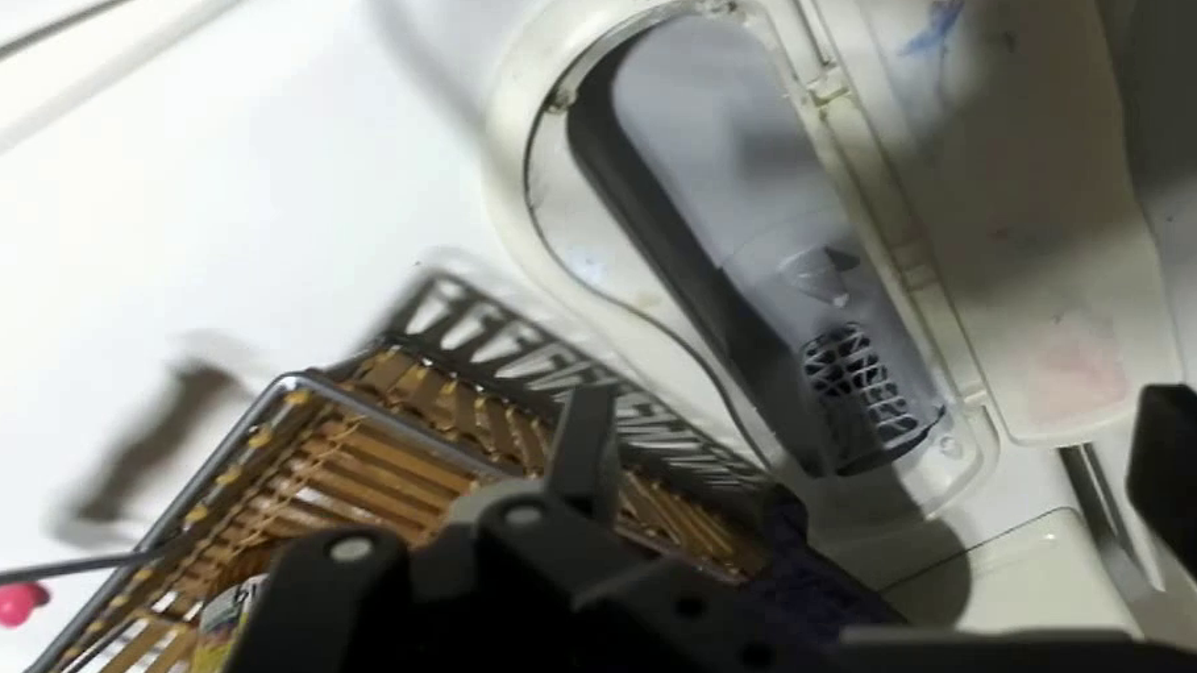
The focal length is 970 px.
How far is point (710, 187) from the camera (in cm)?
37.2
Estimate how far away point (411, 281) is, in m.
0.374
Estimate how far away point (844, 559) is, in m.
0.533
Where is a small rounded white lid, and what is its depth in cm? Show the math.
Pixel: (994, 177)
Opposite edges: (900, 187), (1120, 103)
Apparent size = √((1120 − 900)² + (187 − 103)²) = 235 px
Actual size ≈ 8.6 cm
Distance from the camera = focal length × actual size / apparent size = 970 × 8.6 / 235 = 35.5 cm
